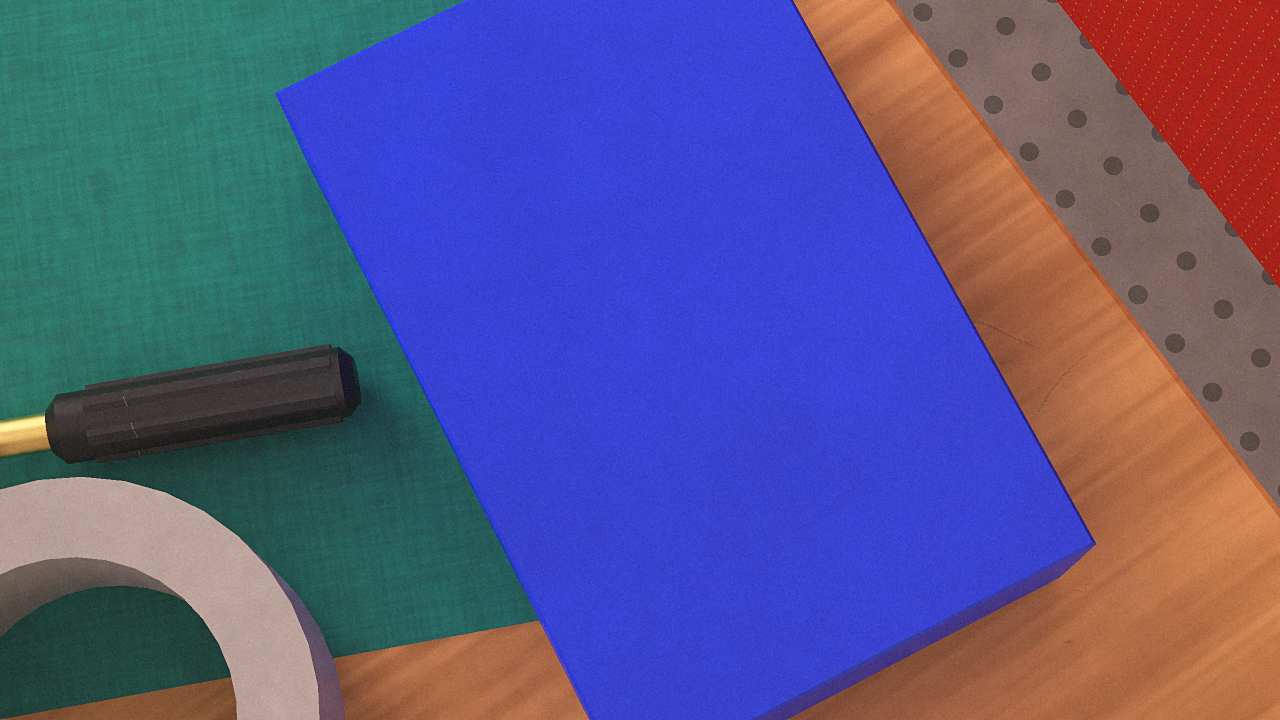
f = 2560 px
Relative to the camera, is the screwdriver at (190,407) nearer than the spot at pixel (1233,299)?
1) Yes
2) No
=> 1)
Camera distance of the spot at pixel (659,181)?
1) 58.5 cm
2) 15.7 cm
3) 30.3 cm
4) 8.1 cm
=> 1)
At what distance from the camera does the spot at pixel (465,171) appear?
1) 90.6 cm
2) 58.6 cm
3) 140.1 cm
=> 2)
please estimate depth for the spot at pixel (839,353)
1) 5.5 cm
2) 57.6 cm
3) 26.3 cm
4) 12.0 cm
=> 2)
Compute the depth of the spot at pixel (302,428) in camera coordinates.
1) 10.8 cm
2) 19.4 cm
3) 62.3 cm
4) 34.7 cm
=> 3)
